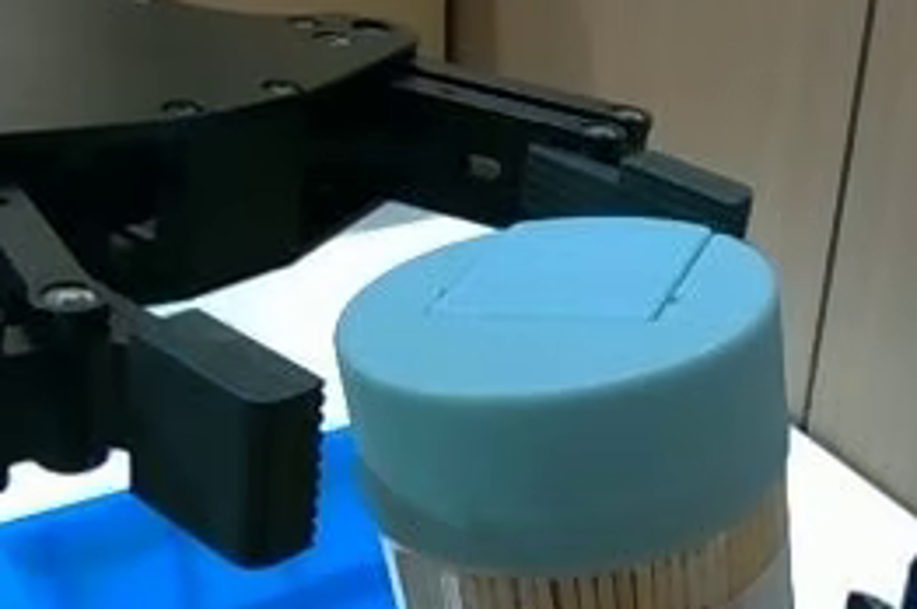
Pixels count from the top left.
Width across the lid near (568, 404), please. Use centimeters. Around 4.2 centimeters
From where this photo was taken, how far away is the lid near (568, 404)? Use centimeters. Around 12.1 centimeters
